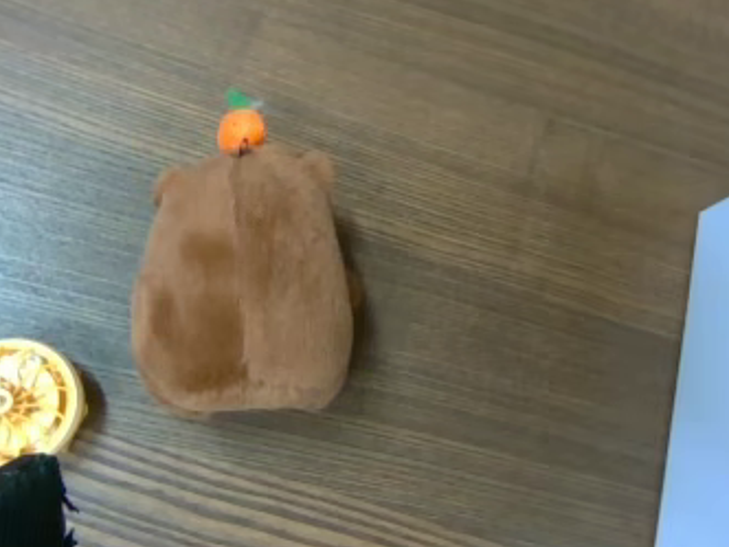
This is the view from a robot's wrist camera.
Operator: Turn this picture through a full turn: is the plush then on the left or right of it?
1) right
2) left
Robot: 2
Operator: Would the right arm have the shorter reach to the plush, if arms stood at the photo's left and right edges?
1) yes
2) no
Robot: 2
